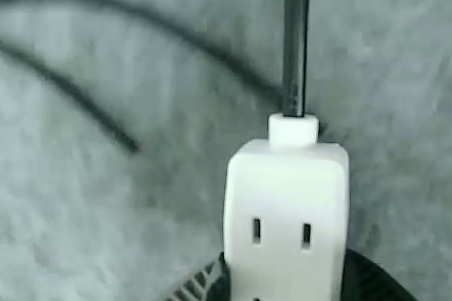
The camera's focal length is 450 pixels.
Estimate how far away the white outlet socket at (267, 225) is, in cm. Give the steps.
True size ≈ 3.0 cm
Edge pixels: (223, 222), (346, 232)
Apparent size = √((346 - 223)² + (232 - 222)²) = 123 px
Depth = focal length · true size / apparent size = 450 · 3.0 / 123 = 11.0 cm
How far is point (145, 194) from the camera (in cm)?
14.5
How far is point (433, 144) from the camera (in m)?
0.122
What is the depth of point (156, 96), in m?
0.137
